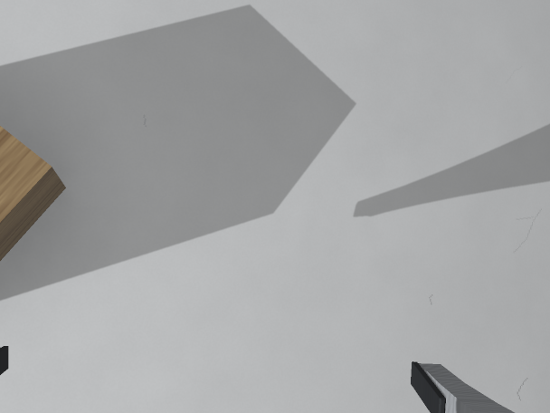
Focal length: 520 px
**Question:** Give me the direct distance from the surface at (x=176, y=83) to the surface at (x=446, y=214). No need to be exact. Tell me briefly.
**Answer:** About 5 inches, straight-line.

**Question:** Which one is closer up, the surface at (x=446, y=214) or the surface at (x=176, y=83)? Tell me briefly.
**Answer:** The surface at (x=176, y=83), I think.

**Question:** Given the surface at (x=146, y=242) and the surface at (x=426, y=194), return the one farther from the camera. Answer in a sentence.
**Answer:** It would be the surface at (x=426, y=194).

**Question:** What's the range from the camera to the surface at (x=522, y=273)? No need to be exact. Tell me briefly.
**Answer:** 10 inches from the camera.

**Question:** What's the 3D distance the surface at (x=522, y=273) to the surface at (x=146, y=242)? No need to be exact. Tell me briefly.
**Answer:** About 7 inches apart.

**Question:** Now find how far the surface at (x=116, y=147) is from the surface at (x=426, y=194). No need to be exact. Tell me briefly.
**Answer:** Approximately 6 inches.

